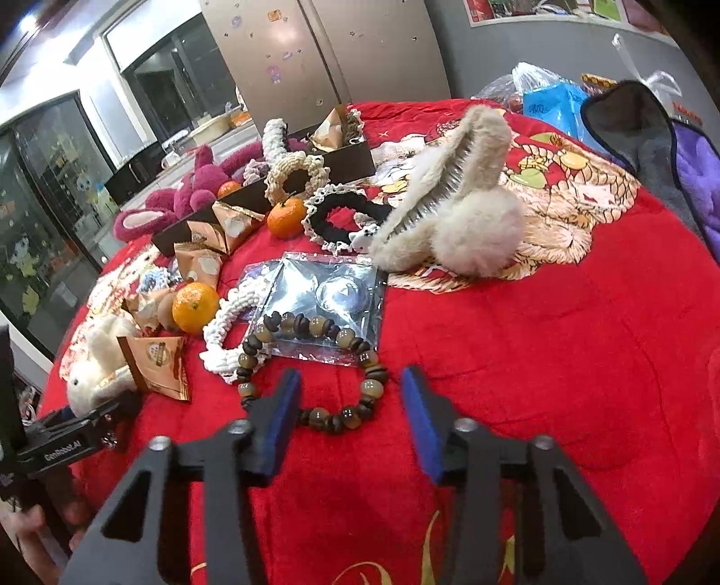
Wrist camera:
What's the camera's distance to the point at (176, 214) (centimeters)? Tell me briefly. Measured from the camera, the point at (176, 214) is 32.0 centimeters away.
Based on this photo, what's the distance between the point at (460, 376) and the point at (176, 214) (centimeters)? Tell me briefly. The point at (460, 376) and the point at (176, 214) are 39.3 centimeters apart.
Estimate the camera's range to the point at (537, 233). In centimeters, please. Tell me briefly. The camera is separated from the point at (537, 233) by 15.5 centimeters.
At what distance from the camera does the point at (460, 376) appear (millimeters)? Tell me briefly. The depth of the point at (460, 376) is 115 millimeters.
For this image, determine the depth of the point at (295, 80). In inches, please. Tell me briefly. The camera is separated from the point at (295, 80) by 34.8 inches.
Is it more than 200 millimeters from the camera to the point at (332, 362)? no
